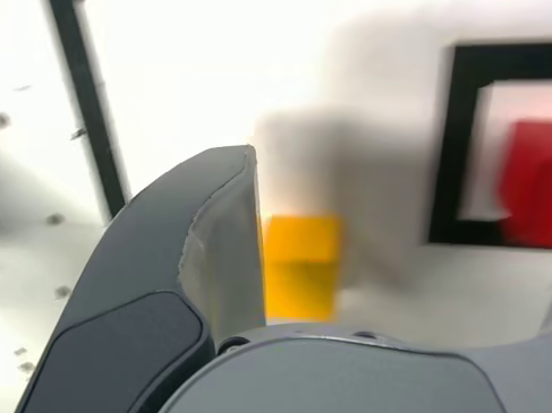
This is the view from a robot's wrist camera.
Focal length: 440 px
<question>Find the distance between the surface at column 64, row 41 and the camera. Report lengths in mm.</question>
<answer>218 millimetres</answer>
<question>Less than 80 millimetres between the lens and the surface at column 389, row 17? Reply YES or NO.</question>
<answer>NO</answer>
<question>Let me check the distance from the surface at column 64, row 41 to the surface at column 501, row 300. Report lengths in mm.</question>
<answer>276 millimetres</answer>
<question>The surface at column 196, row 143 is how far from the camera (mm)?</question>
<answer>236 millimetres</answer>
